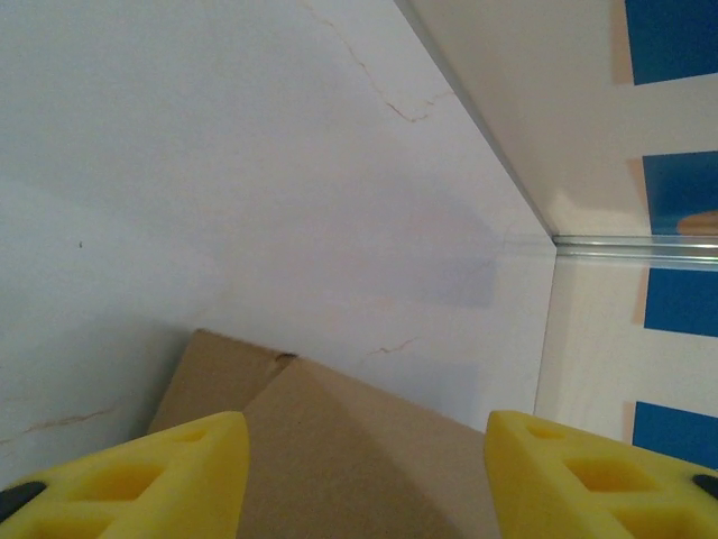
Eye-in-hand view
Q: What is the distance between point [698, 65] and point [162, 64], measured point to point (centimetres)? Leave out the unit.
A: 39.1
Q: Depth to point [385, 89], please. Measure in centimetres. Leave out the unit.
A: 29.8
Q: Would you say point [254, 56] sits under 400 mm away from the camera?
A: yes
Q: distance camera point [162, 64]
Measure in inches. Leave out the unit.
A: 6.9
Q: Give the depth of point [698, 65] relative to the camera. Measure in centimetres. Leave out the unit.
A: 34.3
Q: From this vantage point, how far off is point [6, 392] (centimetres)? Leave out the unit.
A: 14.0
